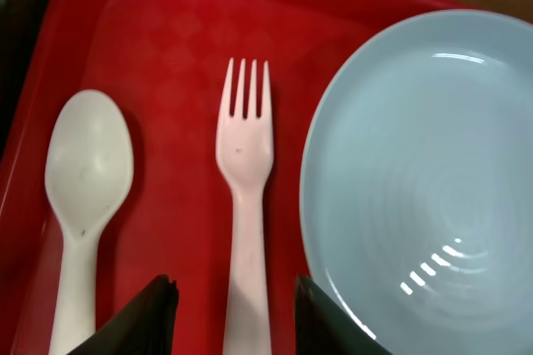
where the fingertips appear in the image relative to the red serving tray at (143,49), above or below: below
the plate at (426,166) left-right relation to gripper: right
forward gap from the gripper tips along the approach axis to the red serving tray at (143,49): 8.7 cm
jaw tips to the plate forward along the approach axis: 7.5 cm
